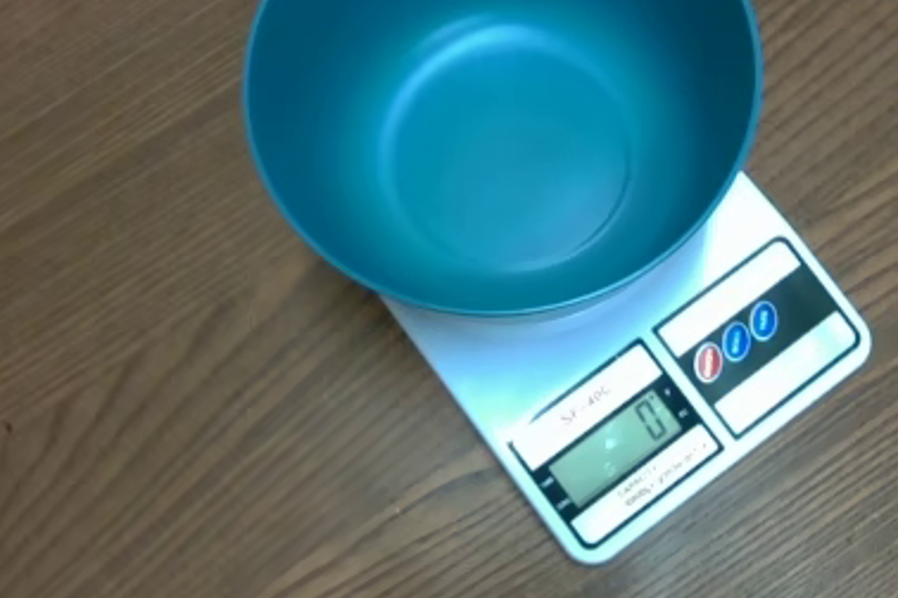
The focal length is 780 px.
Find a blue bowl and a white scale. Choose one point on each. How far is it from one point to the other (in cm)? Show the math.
Blue bowl: at (507, 96), depth ≈ 31.3 cm
White scale: at (623, 395), depth ≈ 30.7 cm
Gap in the image plane ≈ 13.0 cm
Depth gap = 31.3 - 30.7 = 0.6 cm
Straight-line distance = sqrt(gap in the image plane^2 + depth gap^2) = sqrt(13.0^2 + 0.6^2) = 13.0 cm
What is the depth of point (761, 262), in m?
0.32
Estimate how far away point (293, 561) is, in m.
0.32
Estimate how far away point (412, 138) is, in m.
0.31
